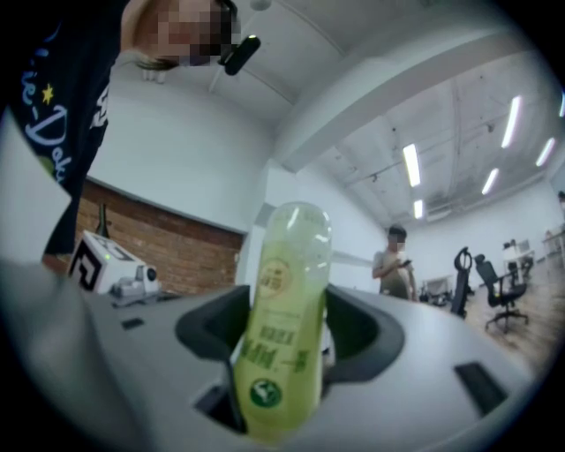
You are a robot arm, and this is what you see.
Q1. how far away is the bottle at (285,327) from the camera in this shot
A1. 3.2 inches.

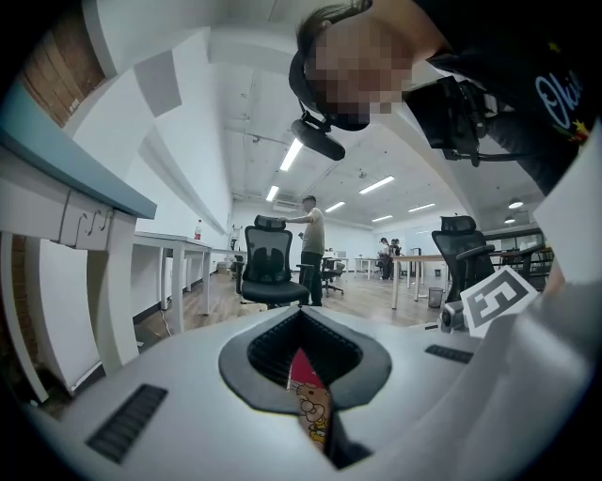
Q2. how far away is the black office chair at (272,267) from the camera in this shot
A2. 55.5 inches.

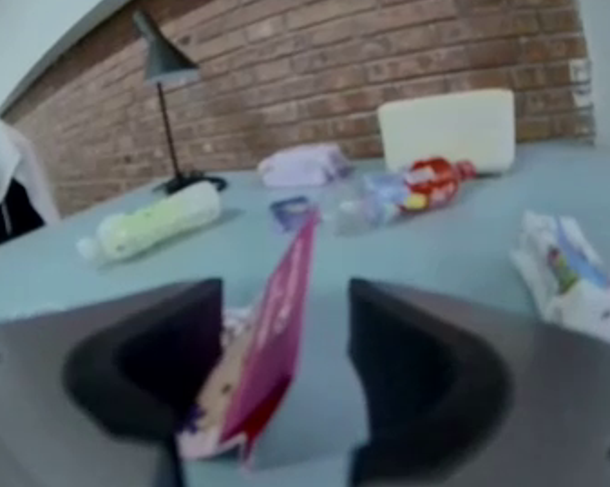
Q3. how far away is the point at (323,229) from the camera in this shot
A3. 13.9 inches.

